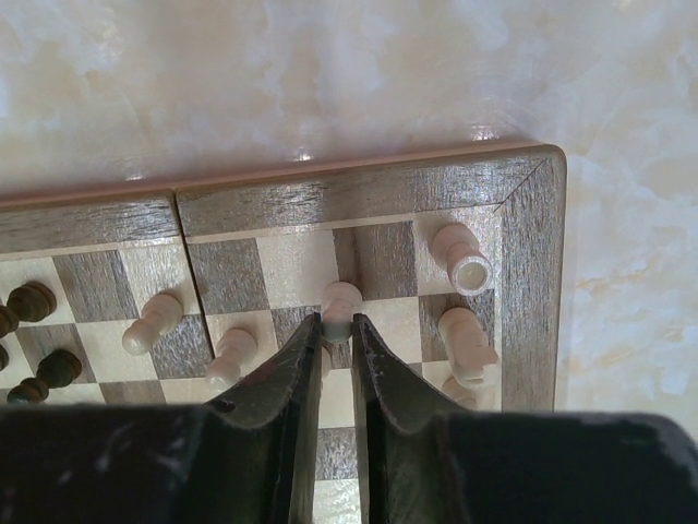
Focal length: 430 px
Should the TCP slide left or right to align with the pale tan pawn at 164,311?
Left.

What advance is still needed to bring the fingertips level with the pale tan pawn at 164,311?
0.013 m.

